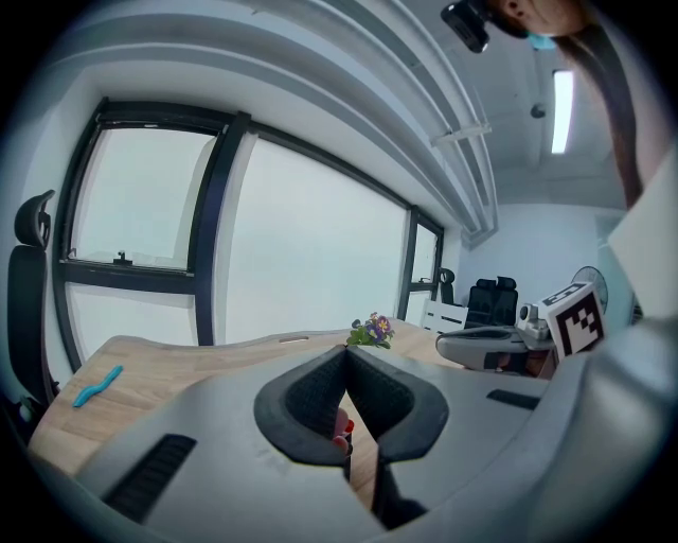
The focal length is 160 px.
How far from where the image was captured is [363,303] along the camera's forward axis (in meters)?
1.35

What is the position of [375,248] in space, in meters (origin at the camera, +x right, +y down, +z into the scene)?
(0.289, -0.182, 1.365)

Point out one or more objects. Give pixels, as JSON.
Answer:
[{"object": "blue marker", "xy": [97, 388]}]

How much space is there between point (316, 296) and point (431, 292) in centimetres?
187.3

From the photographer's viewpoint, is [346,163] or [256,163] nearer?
[256,163]

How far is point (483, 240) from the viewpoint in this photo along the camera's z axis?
2.34m

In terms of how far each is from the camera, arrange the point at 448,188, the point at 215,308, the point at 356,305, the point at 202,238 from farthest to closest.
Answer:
the point at 448,188, the point at 356,305, the point at 215,308, the point at 202,238

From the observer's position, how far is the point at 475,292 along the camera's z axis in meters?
2.12

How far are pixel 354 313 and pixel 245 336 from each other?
32.60 inches

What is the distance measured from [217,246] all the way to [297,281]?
48.8 centimetres

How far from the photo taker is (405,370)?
2.80 inches

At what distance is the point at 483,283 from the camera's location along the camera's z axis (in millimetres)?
2017

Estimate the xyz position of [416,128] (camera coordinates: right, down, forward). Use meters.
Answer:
(0.491, -0.928, 0.791)

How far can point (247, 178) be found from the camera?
71.7 cm

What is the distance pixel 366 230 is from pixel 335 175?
48.9 cm

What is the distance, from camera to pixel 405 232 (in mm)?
1610

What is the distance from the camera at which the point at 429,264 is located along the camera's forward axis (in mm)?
2051

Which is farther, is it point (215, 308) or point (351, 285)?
point (351, 285)
